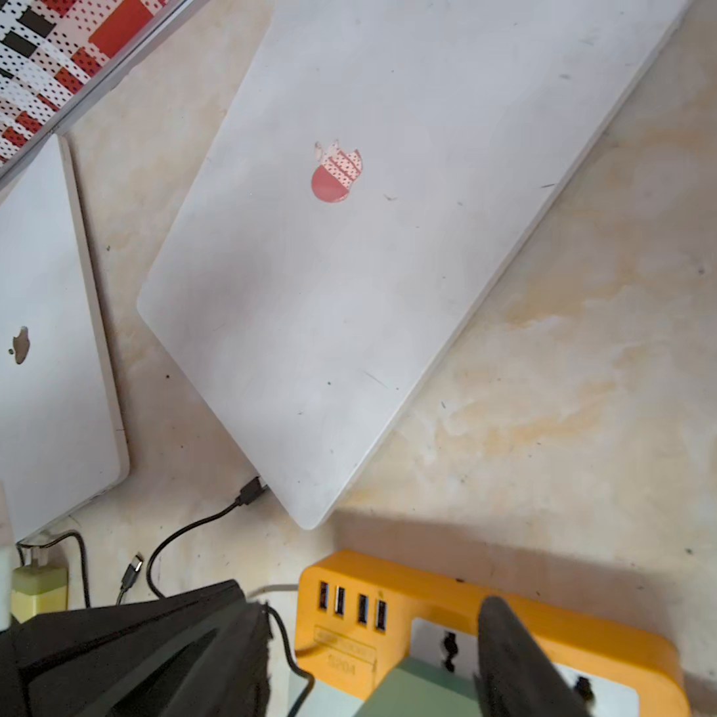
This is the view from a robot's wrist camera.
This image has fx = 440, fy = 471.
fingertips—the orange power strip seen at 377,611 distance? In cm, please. 11.3 centimeters
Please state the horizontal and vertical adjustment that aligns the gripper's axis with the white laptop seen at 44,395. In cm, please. Left: 27.9 centimeters, then down: 8.7 centimeters
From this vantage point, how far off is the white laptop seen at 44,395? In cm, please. 37.9 centimeters
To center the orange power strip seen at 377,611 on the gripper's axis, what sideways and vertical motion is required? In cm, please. Right: 0.4 centimeters, then down: 8.5 centimeters
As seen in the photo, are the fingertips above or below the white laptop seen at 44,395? Below
